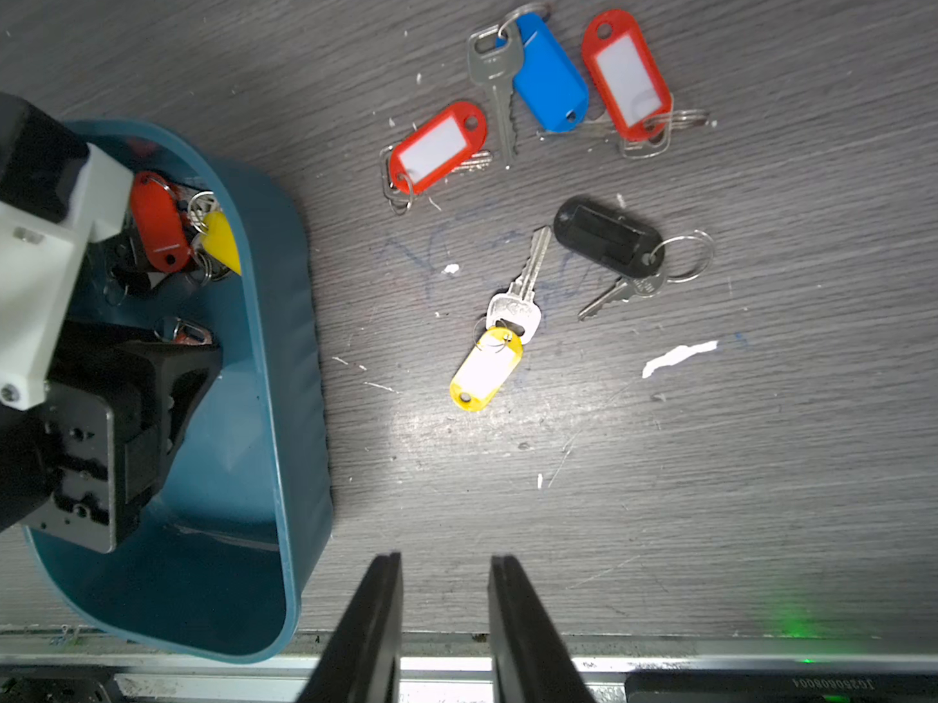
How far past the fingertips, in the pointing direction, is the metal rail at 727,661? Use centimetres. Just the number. 7.1
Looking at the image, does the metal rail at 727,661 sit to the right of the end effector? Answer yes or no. Yes.
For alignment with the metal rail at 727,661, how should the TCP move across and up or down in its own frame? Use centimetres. right 14.4; down 16.4
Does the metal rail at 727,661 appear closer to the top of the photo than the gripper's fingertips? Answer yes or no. No.
